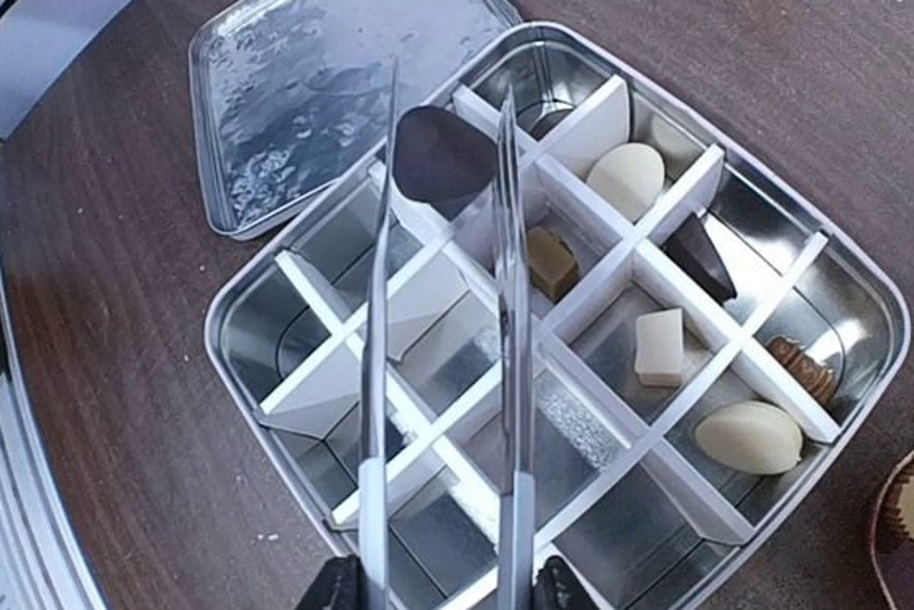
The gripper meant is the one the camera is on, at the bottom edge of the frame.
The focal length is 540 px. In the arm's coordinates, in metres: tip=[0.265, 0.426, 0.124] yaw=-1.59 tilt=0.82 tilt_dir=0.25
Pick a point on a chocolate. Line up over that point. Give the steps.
Chocolate: at (689, 247)
Spot straight below the gripper: (525, 533)
Offset right in the image ≈ 0.068 m
Offset up in the image ≈ 0.094 m
Image right, in the arm's axes = (cos(yaw), sin(yaw)) = (cos(-1.59), sin(-1.59)) = (-0.019, -1.000)
Image up, in the arm's axes = (-sin(yaw), cos(yaw)) = (1.000, -0.019)
Move = offset right · image right + offset up · image up = 0.068 · (-0.019, -1.000) + 0.094 · (1.000, -0.019) = (0.093, -0.070) m
New position = tip + move = (0.265, 0.426) + (0.093, -0.070) = (0.358, 0.356) m
Distance to move = √(0.093² + (-0.070)²) = 0.116 m
Already lined up (within 0.02 m)? 0.116 ≥ 0.02, so no
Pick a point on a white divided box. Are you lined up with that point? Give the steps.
White divided box: at (652, 522)
Spot straight below the gripper: (525, 533)
Offset right in the image ≈ 0.048 m
Offset up in the image ≈ 0.001 m
Image right, in the arm's axes = (cos(yaw), sin(yaw)) = (cos(-1.59), sin(-1.59)) = (-0.019, -1.000)
Image up, in the arm's axes = (-sin(yaw), cos(yaw)) = (1.000, -0.019)
Move = offset right · image right + offset up · image up = 0.048 · (-0.019, -1.000) + 0.001 · (1.000, -0.019) = (0.000, -0.048) m
New position = tip + move = (0.265, 0.426) + (0.000, -0.048) = (0.265, 0.378) m
Distance to move = √(0.000² + (-0.048)²) = 0.048 m
Lined up (within 0.02 m)? 0.048 ≥ 0.02, so no
